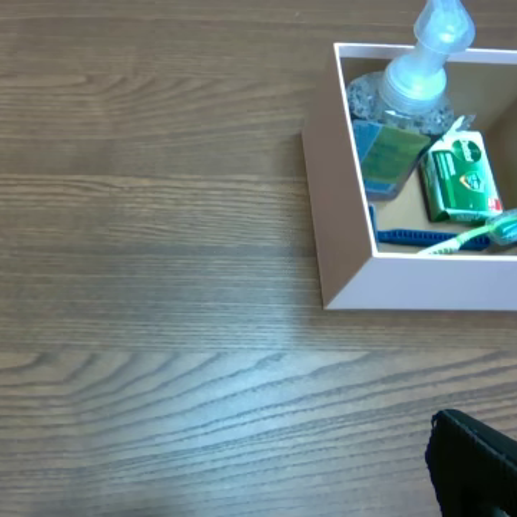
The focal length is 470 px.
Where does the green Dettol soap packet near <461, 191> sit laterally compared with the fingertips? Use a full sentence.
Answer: Lining my fingers up with the green Dettol soap packet near <461, 191> takes a sideways move of 22.3 cm to the right.
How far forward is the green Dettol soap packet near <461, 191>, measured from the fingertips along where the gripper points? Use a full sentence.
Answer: The axial distance from the jaws to the green Dettol soap packet near <461, 191> is 31.5 cm.
